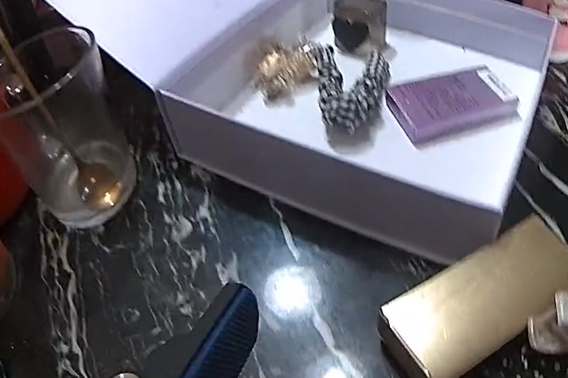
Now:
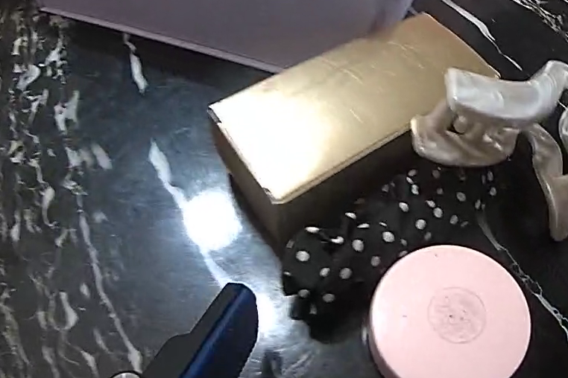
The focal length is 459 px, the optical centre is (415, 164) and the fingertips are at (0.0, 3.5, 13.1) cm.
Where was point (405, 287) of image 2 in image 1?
out of view
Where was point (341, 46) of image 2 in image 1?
[472, 254]
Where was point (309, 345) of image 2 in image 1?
out of view
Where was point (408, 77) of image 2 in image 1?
[524, 283]
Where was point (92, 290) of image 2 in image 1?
out of view
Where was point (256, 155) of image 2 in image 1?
[419, 350]
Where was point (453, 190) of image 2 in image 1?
[552, 361]
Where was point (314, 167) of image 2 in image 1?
[462, 360]
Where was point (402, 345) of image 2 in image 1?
out of view
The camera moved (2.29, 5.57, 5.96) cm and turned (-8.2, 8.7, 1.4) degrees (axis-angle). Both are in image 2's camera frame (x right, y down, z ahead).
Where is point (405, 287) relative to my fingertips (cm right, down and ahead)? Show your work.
Match in image 1: out of view, so can't triangulate
Estimated depth ≈ 13.3 cm
Right of the camera = (x − centre x) × depth ÷ focal length = (405 − 415) × 13.3 ÷ 459 = -0.3 cm
Down from the camera = (y − centre y) × depth ÷ focal length = (287 − 164) × 13.3 ÷ 459 = 3.6 cm
Offset = (right, down, depth) − fingertips = (-0.3, 3.6, 13.3) − (0.0, 3.5, 13.1) = (-0.3, 0.1, 0.2) cm
If I closed now, would that point be between the fingertips? yes
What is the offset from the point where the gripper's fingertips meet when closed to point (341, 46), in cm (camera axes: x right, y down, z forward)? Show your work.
Match in image 1: (472, 254)
Lens distortion: small
Corrected for the turn = (472, 254) rotated by (8.2, -8.7, -1.4) degrees = (403, 186)
Shift in y = 186 − 46 = 140 px
Pixels from centre = 186 − 164 = 22 px
Depth = (focal length × move down − pixels from centre × move ahead) ÷ shift = (459 × 5.57 − 22 × 5.96) ÷ 140 = (2556.63 − 131.12) ÷ 140 = 2425.51 ÷ 140 = 17.3 cm
Right of the camera ≈ -2.9 cm
Down from the camera ≈ -4.6 cm
Offset = (right, down, depth) − fingertips = (-2.9, -4.6, 17.3) − (0.0, 3.5, 13.1) = (-2.9, -8.1, 4.2) cm
If I closed now, would that point be between the fingertips? no
